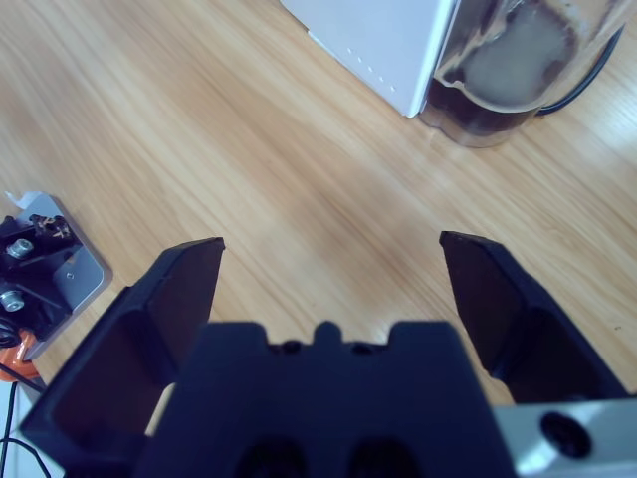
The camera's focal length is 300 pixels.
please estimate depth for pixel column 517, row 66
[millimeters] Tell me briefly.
156 millimeters, roughly.
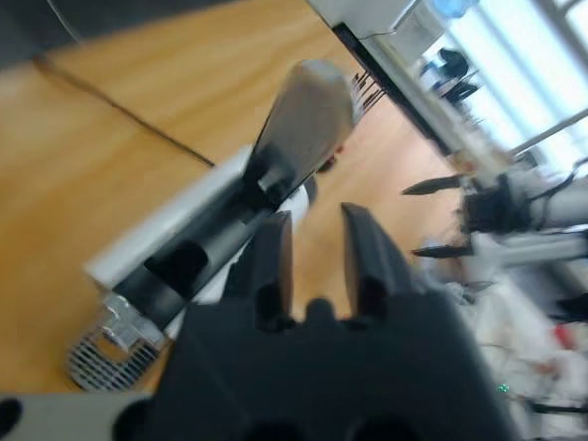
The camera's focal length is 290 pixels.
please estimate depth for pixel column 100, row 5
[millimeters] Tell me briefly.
1450 millimeters, roughly.
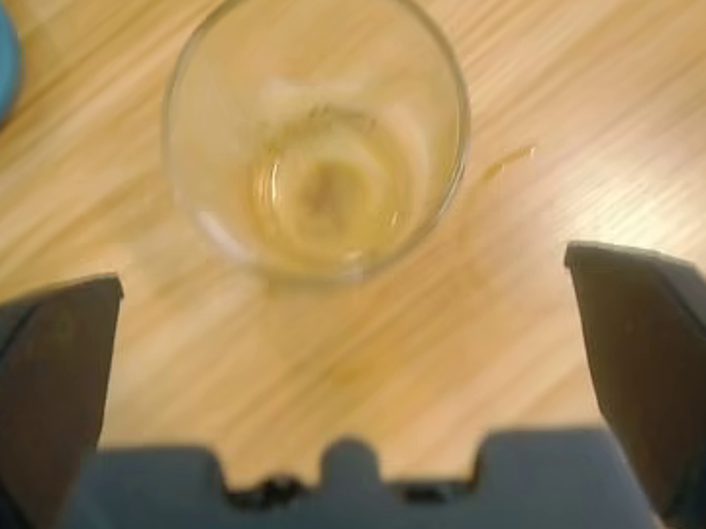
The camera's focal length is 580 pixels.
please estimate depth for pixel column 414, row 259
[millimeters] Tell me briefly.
219 millimeters, roughly.
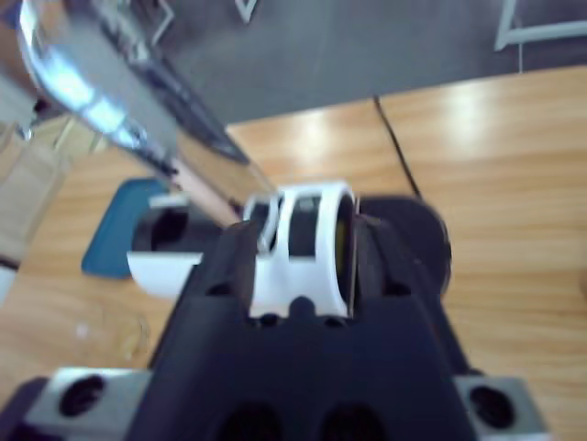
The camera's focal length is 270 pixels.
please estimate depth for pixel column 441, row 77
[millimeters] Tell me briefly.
1454 millimeters, roughly.
